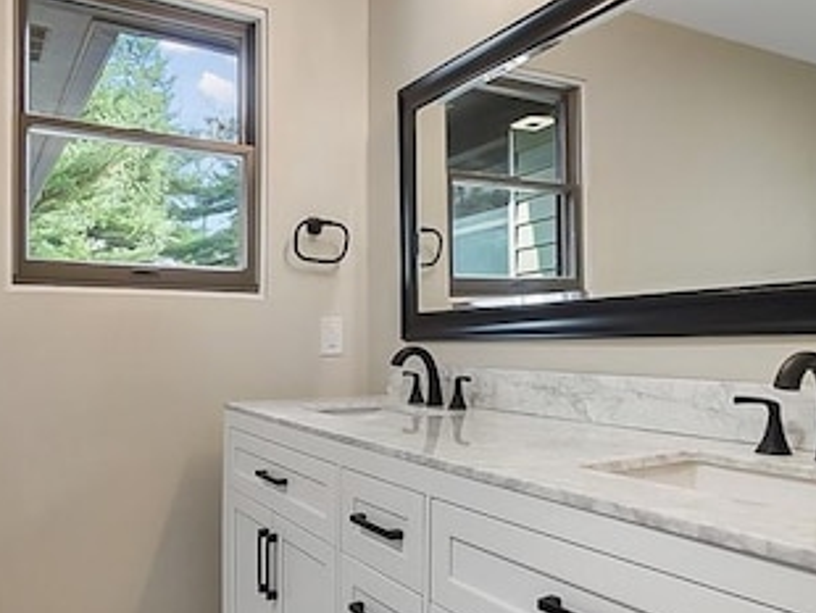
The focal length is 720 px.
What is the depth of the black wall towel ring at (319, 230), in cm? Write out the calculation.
Edges: (291, 241), (351, 241)
True span ≈ 19.3 cm
Apparent span = 351 - 291 = 60 px
Distance = focal length × true span / apparent span = 720 × 19.3 / 60 = 231.6 cm
